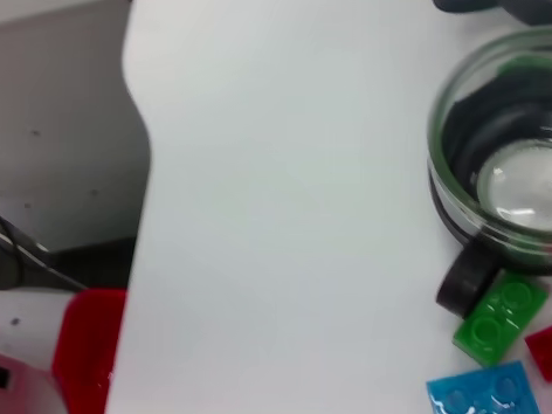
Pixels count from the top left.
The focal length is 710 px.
d(the surface at 322,330, the surface at 71,240) (meters):
0.82
depth margin the surface at 71,240 over the surface at 49,23 (meters):
0.38
depth to the surface at 237,292 (meters):
0.27
depth excess of the surface at 213,2 over the surface at 322,330 (meters):
0.07
distance camera to the surface at 204,261 (meters):
0.28
